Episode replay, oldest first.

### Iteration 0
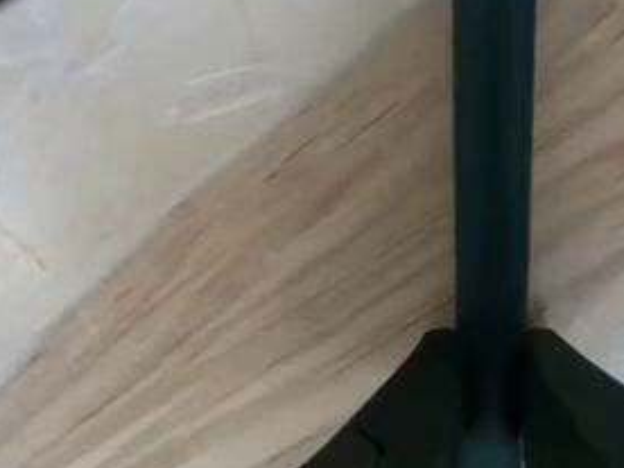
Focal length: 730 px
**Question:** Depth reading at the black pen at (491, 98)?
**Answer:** 85mm

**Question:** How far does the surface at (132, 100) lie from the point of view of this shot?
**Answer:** 97mm

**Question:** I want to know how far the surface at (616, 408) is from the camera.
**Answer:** 75mm

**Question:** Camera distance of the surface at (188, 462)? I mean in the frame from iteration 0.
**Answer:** 116mm

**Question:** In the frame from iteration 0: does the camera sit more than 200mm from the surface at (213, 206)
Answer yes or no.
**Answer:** no


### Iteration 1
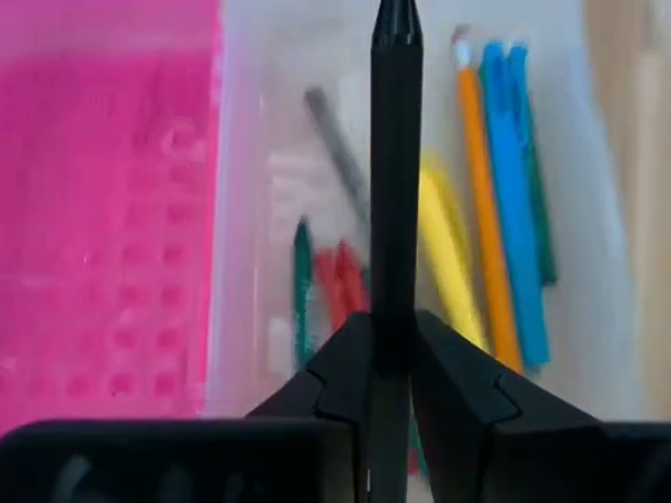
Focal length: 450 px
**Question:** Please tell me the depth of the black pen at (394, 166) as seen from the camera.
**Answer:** 86mm

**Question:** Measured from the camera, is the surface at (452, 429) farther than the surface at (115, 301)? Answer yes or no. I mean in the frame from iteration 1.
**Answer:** no

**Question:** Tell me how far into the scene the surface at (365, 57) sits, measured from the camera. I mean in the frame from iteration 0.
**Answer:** 91mm

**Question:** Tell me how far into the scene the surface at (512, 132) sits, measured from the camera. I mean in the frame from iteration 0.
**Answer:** 87mm

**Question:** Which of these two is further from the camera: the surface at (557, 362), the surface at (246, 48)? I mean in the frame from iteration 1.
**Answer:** the surface at (246, 48)

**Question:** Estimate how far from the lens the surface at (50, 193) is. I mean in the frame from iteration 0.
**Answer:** 103mm

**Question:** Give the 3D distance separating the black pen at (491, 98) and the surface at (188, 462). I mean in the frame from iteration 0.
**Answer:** 72mm

